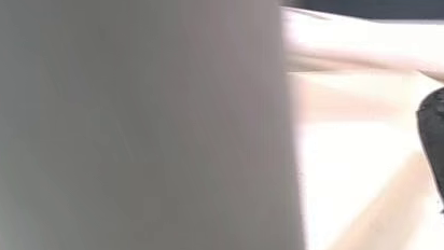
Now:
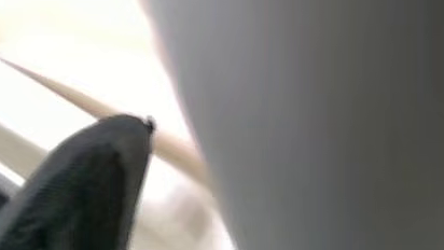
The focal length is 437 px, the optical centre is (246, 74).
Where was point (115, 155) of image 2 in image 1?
on the gripper
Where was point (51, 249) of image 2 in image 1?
on the gripper
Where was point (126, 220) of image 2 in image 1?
on the gripper
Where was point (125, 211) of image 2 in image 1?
on the gripper
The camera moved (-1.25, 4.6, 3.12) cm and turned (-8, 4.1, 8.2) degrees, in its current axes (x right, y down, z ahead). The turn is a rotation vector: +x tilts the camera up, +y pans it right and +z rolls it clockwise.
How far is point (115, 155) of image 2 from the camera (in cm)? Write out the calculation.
Same point in image 1: it moves with the camera, so can't triangulate
Depth ≈ 6.5 cm
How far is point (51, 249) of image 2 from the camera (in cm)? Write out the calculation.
Same point in image 1: it moves with the camera, so can't triangulate
Depth ≈ 6.5 cm
